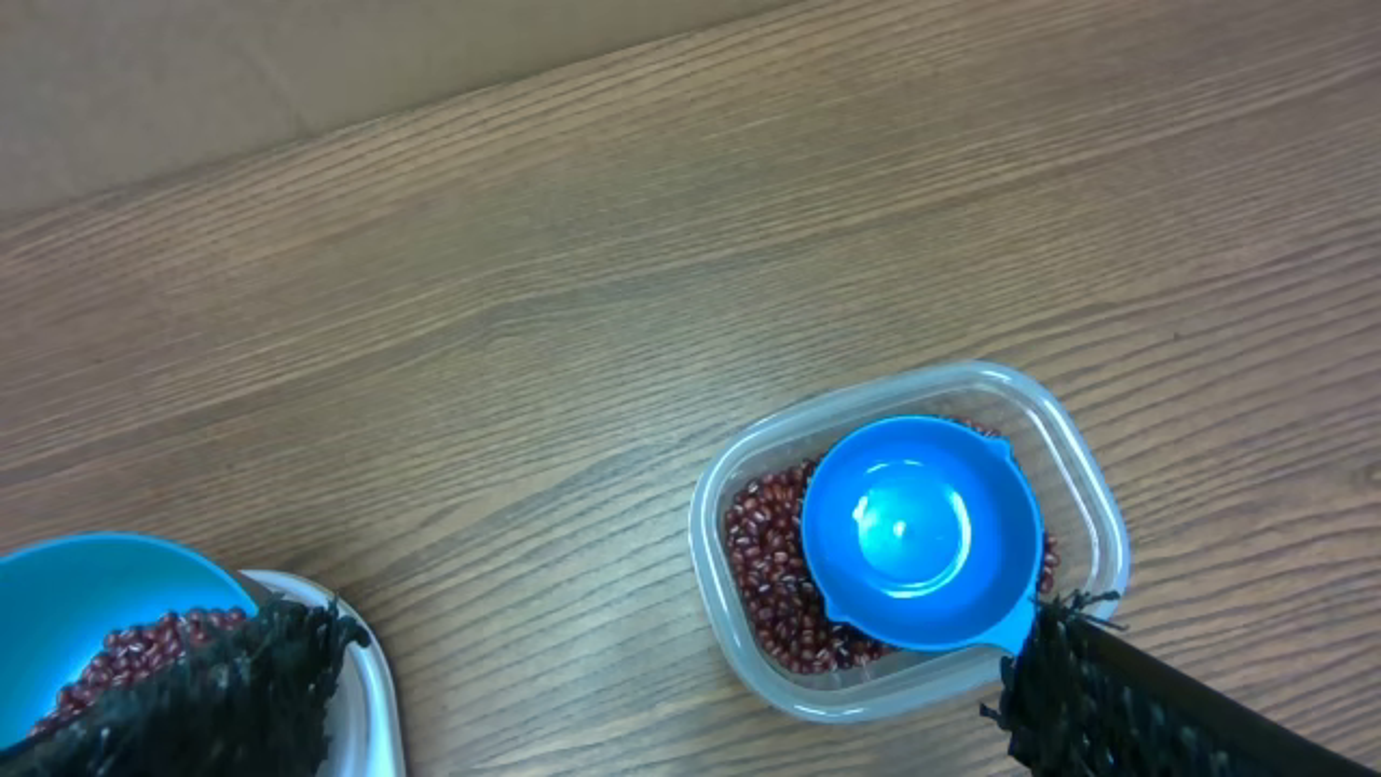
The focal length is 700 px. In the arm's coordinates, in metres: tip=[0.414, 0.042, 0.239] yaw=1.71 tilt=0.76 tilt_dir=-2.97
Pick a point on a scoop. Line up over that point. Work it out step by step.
Scoop: pixel (918, 529)
Spot straight below the gripper: (702, 629)
Error right in the picture ≈ 0.090 m
Error up in the picture ≈ 0.040 m
Picture right, in the arm's axes = (cos(yaw), sin(yaw)) = (cos(1.71), sin(1.71)) = (-0.139, 0.990)
Picture up, in the arm's axes = (-sin(yaw), cos(yaw)) = (-0.990, -0.139)
Move = error right · picture right + error up · picture up = 0.090 · (-0.139, 0.990) + 0.040 · (-0.990, -0.139) = (-0.052, 0.084) m
New position = tip + move = (0.414, 0.042) + (-0.052, 0.084) = (0.362, 0.126) m
Length of the move = √((-0.052)² + 0.084²) = 0.099 m
Lined up already (within 0.02 m)? 0.099 ≥ 0.02, so no
